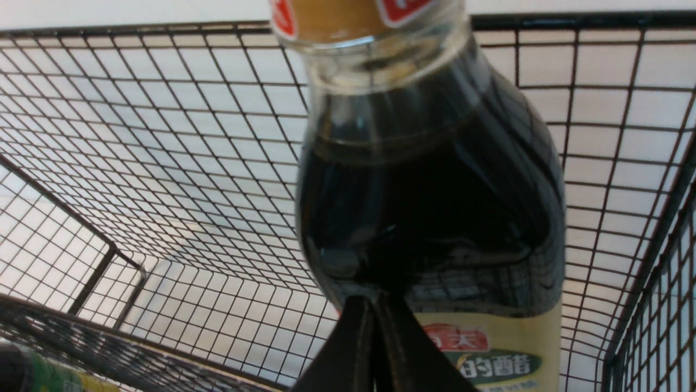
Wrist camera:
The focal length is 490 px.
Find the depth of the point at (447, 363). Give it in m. 0.085 m
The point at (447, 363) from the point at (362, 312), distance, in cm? 2.4 cm
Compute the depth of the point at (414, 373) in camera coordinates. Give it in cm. 8.1 cm
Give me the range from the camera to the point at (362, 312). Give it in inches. 4.1 in
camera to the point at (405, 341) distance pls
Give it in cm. 9.1 cm
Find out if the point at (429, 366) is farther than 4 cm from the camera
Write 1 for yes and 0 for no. 1
